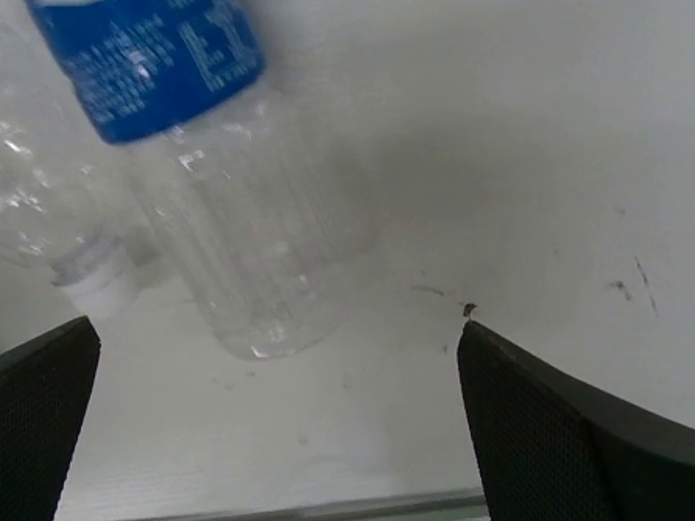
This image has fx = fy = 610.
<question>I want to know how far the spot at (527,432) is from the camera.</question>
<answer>approx. 10.6 centimetres</answer>
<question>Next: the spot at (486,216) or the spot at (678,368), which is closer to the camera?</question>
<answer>the spot at (486,216)</answer>
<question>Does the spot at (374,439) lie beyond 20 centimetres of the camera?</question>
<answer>yes</answer>
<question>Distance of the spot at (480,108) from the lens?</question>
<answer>approx. 24.6 centimetres</answer>
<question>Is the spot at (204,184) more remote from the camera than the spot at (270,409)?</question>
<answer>no</answer>
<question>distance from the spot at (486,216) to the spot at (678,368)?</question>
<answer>approx. 13.5 centimetres</answer>
